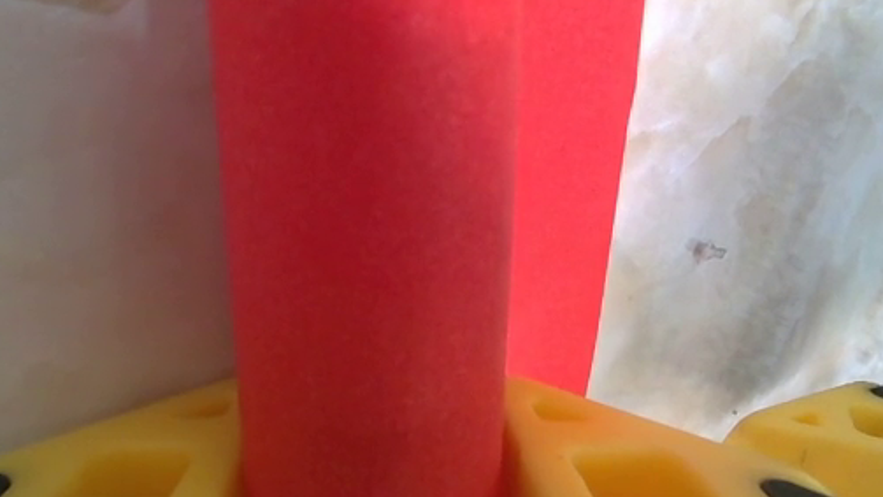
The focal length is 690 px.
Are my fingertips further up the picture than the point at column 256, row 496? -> yes
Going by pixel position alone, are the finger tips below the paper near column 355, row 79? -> yes
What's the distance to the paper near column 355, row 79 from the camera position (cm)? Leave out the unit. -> 5.5
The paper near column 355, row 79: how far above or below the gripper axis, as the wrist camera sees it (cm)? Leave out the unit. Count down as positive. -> -5.3
